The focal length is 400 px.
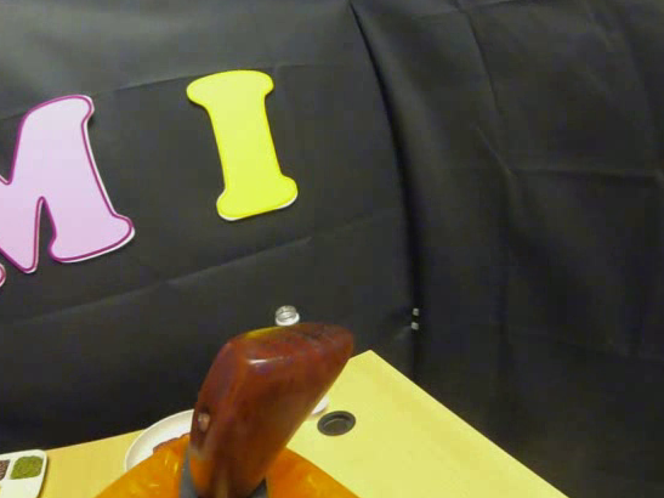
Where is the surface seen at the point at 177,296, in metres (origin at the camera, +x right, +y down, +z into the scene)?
(-0.277, 0.099, 0.660)

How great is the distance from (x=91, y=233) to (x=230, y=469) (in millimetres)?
619

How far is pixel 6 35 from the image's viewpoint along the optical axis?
0.415 meters

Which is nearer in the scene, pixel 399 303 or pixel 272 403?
pixel 272 403

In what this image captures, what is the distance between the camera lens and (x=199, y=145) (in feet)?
2.138

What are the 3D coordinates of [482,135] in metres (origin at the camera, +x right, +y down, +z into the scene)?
(0.323, -0.257, 0.727)

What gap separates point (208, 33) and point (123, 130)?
292 mm

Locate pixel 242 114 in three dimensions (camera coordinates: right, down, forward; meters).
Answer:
(-0.158, -0.293, 0.691)

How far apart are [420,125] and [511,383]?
2.277ft

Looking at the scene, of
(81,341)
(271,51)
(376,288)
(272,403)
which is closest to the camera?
(272,403)

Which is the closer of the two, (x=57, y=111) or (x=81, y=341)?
(x=57, y=111)

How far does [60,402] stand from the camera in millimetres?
549

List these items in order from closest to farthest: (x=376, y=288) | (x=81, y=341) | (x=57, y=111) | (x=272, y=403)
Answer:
(x=272, y=403), (x=57, y=111), (x=81, y=341), (x=376, y=288)

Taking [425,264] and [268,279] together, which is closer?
[268,279]

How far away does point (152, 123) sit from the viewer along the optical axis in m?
0.597

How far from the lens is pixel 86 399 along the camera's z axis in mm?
579

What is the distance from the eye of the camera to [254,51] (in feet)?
2.271

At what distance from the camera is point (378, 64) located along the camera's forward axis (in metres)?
0.849

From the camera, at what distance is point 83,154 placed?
533 mm

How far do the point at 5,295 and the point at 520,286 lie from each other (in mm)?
990

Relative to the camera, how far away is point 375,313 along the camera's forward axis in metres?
0.941

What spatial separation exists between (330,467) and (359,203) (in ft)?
2.009

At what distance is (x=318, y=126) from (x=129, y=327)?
593mm
